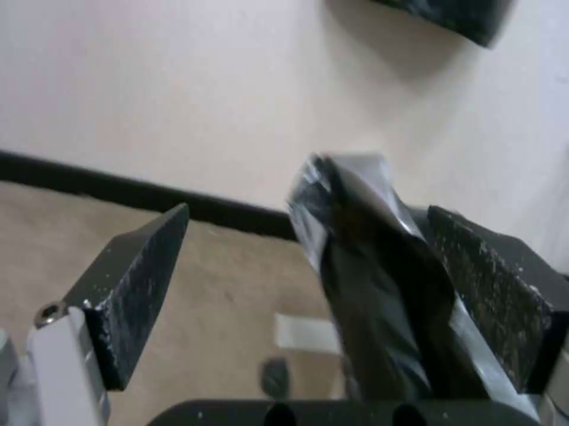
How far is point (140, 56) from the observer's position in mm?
493

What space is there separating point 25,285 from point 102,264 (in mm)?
563

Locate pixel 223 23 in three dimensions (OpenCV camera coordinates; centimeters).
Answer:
(-9.8, -23.6, 47.0)

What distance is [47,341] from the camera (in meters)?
0.06

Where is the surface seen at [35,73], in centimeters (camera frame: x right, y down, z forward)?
(-43.8, -18.9, 50.5)

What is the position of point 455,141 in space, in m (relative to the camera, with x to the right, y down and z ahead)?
(0.346, -0.111, 0.577)

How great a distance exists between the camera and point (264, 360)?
18.96 inches

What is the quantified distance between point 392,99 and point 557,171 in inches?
15.66

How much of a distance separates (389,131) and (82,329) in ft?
1.89

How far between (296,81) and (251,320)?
0.33 m

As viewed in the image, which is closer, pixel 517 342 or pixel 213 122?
pixel 517 342

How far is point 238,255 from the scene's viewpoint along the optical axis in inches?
23.91

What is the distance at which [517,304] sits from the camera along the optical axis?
0.08m

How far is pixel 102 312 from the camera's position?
0.07 m

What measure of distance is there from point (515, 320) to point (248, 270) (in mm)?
531

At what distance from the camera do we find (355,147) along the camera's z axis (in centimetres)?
57.7

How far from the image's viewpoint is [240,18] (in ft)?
1.53

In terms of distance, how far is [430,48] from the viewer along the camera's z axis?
49.3cm

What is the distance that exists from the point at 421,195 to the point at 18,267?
78.7cm

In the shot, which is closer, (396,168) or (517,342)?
(517,342)
